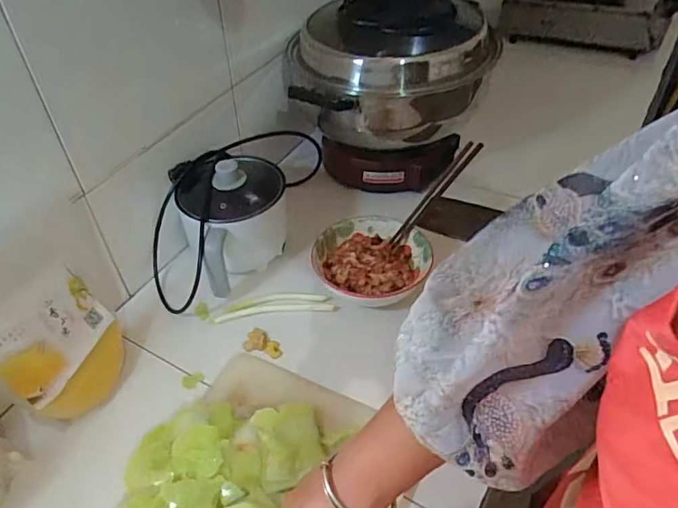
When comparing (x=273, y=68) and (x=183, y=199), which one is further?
(x=273, y=68)

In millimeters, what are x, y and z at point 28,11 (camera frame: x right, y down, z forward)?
(-463, -360, 744)

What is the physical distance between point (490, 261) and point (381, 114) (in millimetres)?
488

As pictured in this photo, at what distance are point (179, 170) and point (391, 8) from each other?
42.7cm

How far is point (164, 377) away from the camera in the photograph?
681 mm

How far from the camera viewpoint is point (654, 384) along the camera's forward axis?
258mm

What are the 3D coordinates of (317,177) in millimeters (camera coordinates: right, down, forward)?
(-46, -145, 1004)

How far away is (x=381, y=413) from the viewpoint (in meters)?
0.393

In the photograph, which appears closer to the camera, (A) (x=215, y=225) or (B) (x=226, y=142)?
(A) (x=215, y=225)

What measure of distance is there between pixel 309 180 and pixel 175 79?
30.0 cm

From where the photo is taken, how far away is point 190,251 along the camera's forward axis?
0.831m

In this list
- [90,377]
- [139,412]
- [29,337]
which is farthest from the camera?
[90,377]

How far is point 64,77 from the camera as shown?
0.844 m

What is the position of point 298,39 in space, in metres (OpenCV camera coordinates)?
(-0.074, -0.366, 0.917)

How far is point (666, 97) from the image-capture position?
1.314 m

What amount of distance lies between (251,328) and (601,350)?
1.701 ft

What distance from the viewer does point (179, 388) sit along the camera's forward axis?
0.677m

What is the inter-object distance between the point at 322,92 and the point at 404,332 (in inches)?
21.35

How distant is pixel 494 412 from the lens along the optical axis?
334mm

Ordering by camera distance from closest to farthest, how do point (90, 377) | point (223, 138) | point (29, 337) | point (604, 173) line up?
point (604, 173)
point (29, 337)
point (90, 377)
point (223, 138)

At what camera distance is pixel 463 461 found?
0.340m

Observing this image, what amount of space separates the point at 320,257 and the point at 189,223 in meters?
0.219

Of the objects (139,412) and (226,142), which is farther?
(226,142)
